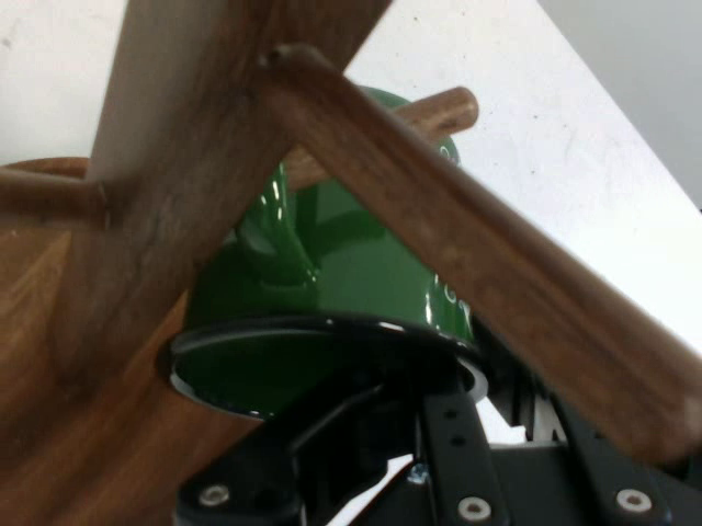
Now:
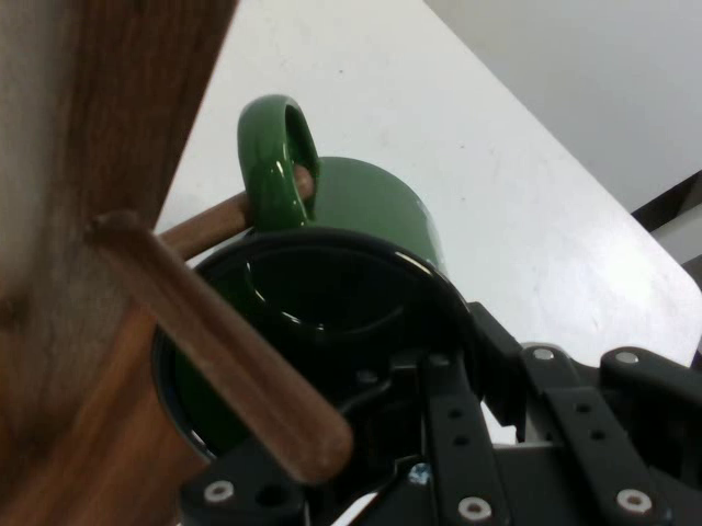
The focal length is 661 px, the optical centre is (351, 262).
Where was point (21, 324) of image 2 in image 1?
[116, 220]
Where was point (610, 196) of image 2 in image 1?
[681, 188]
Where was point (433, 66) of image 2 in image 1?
[510, 30]
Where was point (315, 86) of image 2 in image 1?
[388, 36]
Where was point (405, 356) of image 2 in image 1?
moved
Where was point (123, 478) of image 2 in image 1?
[172, 431]
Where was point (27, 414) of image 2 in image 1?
[85, 346]
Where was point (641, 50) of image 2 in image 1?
out of view
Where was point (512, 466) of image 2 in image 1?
on the gripper
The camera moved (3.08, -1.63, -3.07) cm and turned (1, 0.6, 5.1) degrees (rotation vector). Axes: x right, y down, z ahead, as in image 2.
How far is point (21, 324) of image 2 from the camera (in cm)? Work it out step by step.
In image 1: (116, 220)
Lens distortion: small
Corrected for the turn = (116, 220) rotated by (-1, -0.6, -5.1) degrees = (106, 253)
Disparity in x = 106 - 21 = 85 px
Pixels from centre = 106 - 351 = -245 px
Depth = (focal length * move right - pixels from centre * move ahead) / disparity = (661 * 3.08 - (-245) * (-3.07)) / 85 = (2035.88 - 752.15) / 85 = 1283.73 / 85 = 15.1 cm
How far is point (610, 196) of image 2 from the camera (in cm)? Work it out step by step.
In image 1: (681, 188)
Lens distortion: small
Corrected for the turn = (681, 188) rotated by (-1, -0.6, -5.1) degrees = (664, 171)
Disparity in x = 664 - 610 = 54 px
Pixels from centre = 664 - 351 = 313 px
Depth = (focal length * move right - pixels from centre * move ahead) / disparity = (661 * 3.08 - 313 * (-3.07)) / 54 = (2035.88 - (-960.91)) / 54 = 2996.79 / 54 = 55.5 cm
